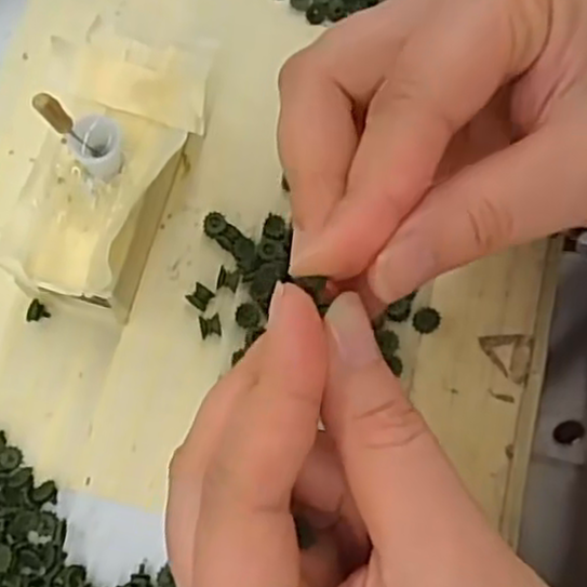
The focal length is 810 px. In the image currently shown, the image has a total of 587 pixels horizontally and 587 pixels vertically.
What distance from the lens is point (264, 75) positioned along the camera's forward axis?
0.277 m

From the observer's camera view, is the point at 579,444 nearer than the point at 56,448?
No

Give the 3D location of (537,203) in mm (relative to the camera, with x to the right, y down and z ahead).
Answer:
(51, -19, 177)

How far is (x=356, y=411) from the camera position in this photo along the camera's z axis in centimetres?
16.3

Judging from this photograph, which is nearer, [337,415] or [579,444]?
[337,415]

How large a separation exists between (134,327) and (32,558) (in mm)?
74

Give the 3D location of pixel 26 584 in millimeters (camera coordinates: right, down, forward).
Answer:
(-76, 83, 224)

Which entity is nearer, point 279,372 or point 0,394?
point 279,372

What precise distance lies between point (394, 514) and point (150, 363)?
110 millimetres

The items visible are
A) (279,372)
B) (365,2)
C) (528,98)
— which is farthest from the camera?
(365,2)

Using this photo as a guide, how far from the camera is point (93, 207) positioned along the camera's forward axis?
226 millimetres

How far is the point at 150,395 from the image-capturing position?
24.6 cm

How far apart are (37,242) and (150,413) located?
0.063 meters

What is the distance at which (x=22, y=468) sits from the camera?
0.781 feet

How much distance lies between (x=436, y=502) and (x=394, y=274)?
0.151 feet

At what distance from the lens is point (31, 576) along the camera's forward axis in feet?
0.744

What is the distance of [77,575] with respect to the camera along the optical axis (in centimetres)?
23.1

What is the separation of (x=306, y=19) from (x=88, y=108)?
8.9cm

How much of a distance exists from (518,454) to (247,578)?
127 mm

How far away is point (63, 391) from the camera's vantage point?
246 mm

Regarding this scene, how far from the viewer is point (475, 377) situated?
0.255 meters

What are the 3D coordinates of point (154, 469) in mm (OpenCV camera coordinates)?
(-42, 53, 241)

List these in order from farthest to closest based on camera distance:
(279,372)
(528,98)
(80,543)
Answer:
(80,543), (528,98), (279,372)
